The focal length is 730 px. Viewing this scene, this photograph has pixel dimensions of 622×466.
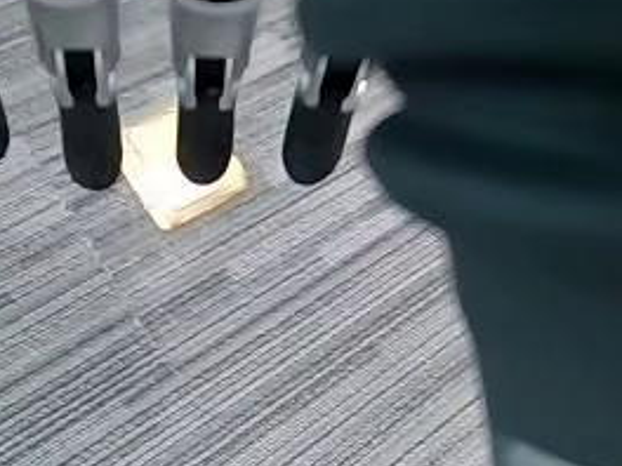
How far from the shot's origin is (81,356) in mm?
613

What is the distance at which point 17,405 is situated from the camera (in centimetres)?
57.1

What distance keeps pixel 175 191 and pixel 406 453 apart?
335mm

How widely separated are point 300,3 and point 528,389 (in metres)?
0.042

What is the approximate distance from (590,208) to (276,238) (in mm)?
693

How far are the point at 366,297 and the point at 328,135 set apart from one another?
59.4 cm

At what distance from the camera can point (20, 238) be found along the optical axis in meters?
0.641

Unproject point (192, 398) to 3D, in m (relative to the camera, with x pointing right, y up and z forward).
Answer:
(-0.102, -0.144, 0.638)

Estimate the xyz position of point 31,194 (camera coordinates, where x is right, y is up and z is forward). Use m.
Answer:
(-0.253, 0.039, 0.666)

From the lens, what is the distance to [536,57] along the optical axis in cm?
6.4

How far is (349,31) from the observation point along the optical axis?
72 millimetres

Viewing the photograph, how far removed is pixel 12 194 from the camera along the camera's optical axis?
0.658 meters

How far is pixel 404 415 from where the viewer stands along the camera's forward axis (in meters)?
0.721

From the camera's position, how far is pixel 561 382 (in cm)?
7.2

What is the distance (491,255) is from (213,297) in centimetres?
63.5

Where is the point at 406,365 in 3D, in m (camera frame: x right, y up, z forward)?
(0.093, -0.131, 0.747)

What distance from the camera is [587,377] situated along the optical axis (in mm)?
70

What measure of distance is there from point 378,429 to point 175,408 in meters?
0.198
